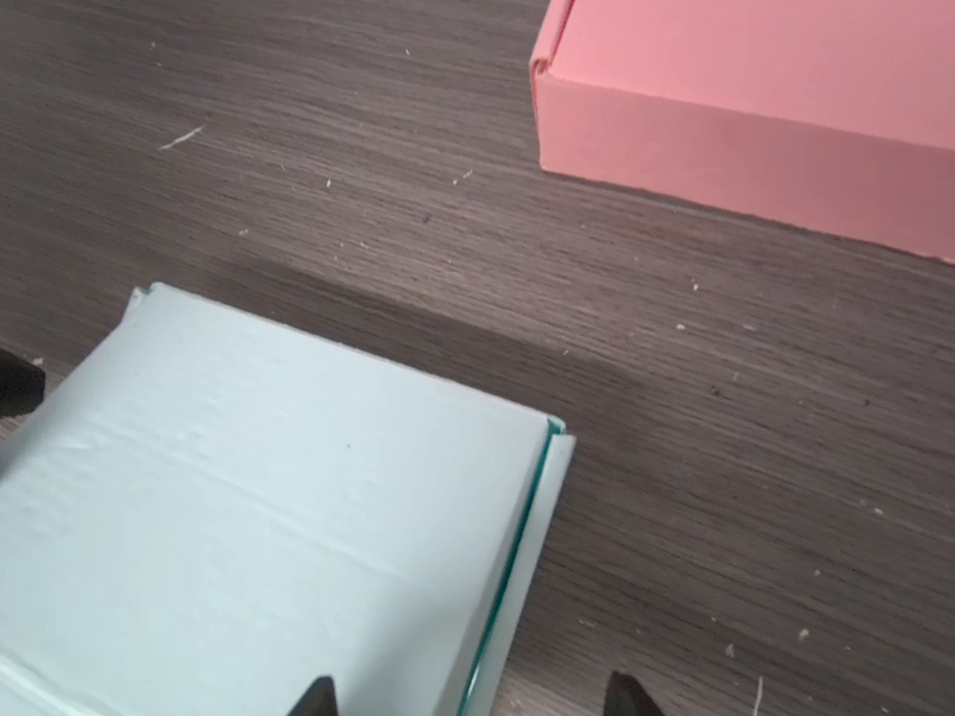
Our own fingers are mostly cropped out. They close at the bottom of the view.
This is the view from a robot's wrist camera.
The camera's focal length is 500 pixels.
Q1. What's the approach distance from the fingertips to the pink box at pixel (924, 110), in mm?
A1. ~86 mm

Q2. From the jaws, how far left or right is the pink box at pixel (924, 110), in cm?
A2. 11.3 cm right

